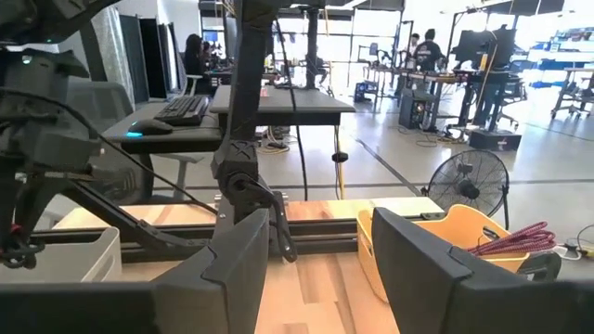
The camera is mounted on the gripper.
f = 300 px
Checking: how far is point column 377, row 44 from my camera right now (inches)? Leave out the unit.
180.7
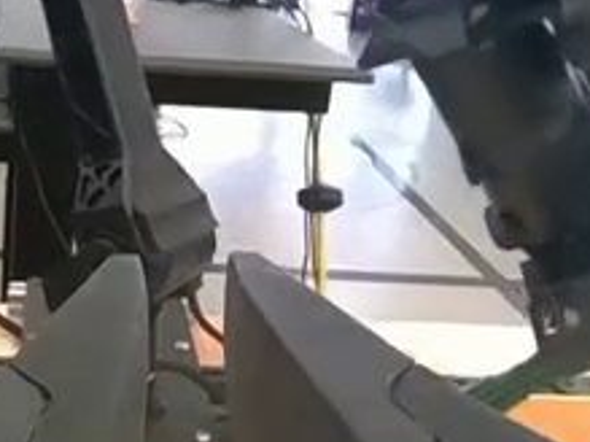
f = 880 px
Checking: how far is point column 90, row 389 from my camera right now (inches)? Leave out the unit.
2.7
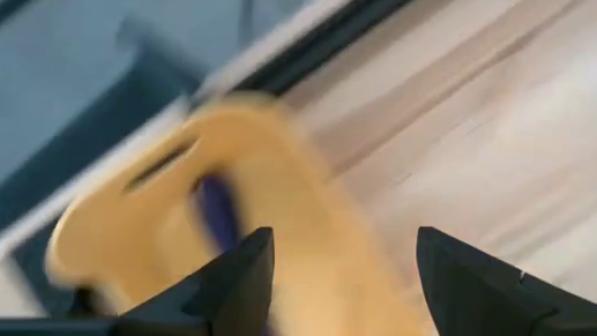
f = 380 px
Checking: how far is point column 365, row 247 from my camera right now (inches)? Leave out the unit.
9.5
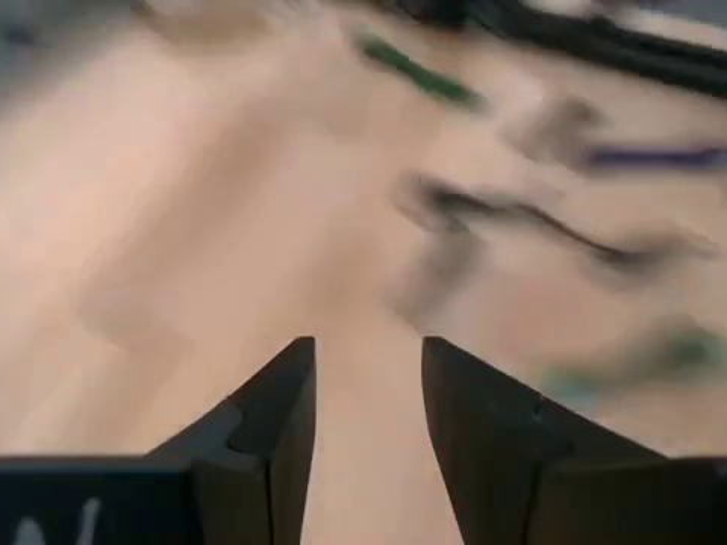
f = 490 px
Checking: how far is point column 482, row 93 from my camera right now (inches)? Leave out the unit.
21.8
